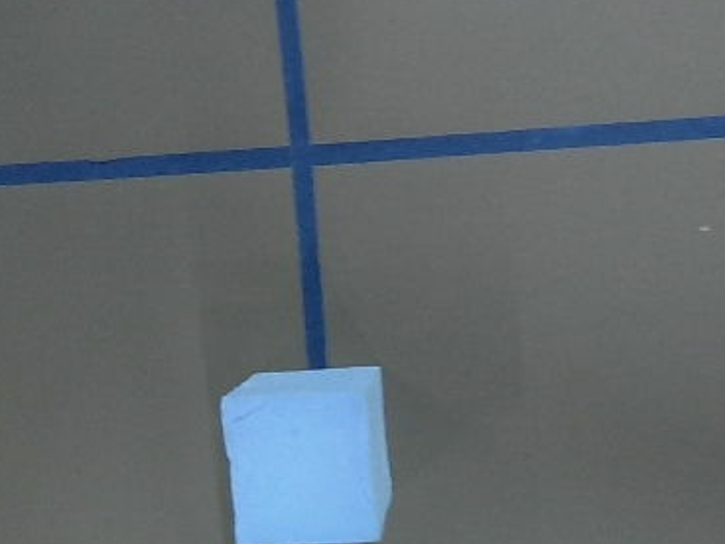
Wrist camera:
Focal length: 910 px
Euclidean distance point column 674, row 198 to point column 499, row 369 (centimeters) = 8
dist point column 345, row 30 to point column 375, row 115 (centimeters) = 3
3D dist point column 391, row 109 to point column 298, row 89 (centimeters) = 3
